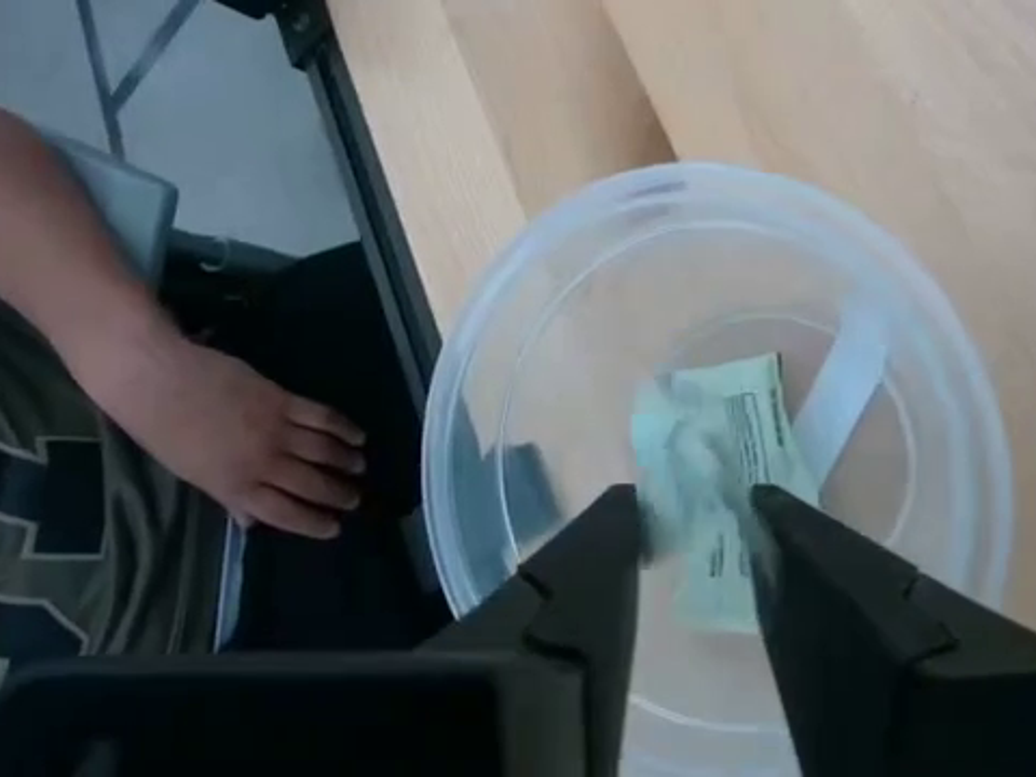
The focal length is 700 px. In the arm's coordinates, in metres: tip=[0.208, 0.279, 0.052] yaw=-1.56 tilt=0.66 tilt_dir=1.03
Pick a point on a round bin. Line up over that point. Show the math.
Round bin: at (698, 266)
Going straight down, the gripper lands at: (796, 472)
Gap right in the image ≈ -0.027 m
Gap up in the image ≈ 0.046 m
Image right, in the arm's axes = (cos(yaw), sin(yaw)) = (cos(-1.56), sin(-1.56)) = (0.011, -1.000)
Image up, in the arm's axes = (-sin(yaw), cos(yaw)) = (1.000, 0.011)
Move = gap right * image right + gap up * image up = -0.027 * (0.011, -1.000) + 0.046 * (1.000, 0.011) = (0.046, 0.028) m
Goal = tip + move = (0.208, 0.279) + (0.046, 0.028) = (0.254, 0.307) m
Distance to move = sqrt(0.046^2 + 0.028^2) = 0.054 m
Lined up already (within 0.02 m)? 0.054 >= 0.02, so no
